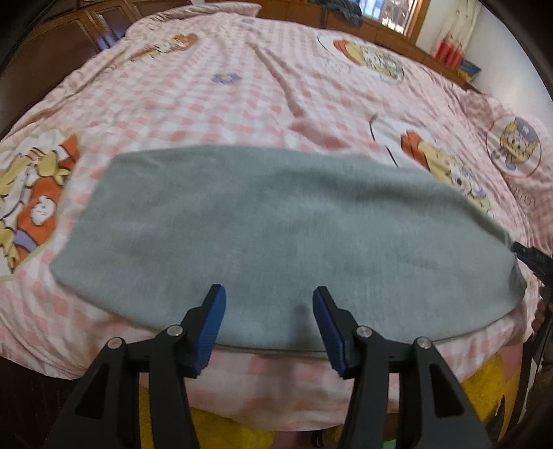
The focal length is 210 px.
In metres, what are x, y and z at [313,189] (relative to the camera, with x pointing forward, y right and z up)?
(0.176, 0.039, 0.040)

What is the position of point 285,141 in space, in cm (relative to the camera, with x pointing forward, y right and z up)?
(21.6, 1.9, 10.4)

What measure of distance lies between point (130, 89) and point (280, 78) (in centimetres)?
29.0

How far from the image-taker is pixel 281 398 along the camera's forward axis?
11.3cm

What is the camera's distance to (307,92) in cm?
31.0

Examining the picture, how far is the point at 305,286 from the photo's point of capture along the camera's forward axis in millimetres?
141

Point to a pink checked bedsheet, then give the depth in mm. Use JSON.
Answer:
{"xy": [241, 96], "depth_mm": 264}

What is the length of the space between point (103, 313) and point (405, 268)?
24.7cm

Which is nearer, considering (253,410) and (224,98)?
(253,410)

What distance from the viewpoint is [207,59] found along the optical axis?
0.346 meters

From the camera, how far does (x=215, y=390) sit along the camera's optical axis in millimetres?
112

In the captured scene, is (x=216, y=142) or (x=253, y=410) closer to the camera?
(x=253, y=410)

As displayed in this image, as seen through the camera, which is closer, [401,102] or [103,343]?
[103,343]

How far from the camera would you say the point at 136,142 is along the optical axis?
0.630 feet

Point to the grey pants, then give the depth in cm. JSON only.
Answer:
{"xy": [283, 227], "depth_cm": 15.6}

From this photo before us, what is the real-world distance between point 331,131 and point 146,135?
22.5 cm

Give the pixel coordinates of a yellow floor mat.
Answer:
(221,431)

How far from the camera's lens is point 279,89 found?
11.92 inches

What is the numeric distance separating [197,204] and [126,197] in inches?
2.63

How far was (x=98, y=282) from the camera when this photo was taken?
0.115m
